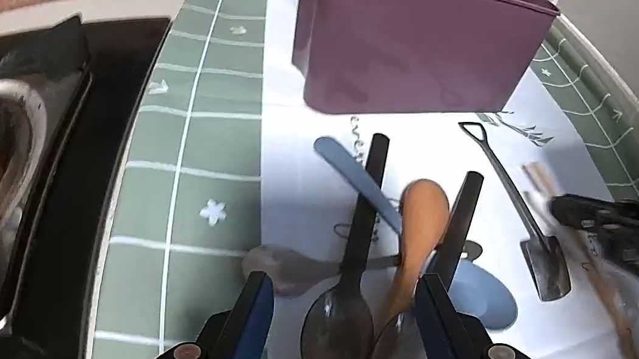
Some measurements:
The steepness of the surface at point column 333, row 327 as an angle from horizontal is 6 deg.
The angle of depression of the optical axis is 51 deg.
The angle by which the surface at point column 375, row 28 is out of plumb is 1 deg.
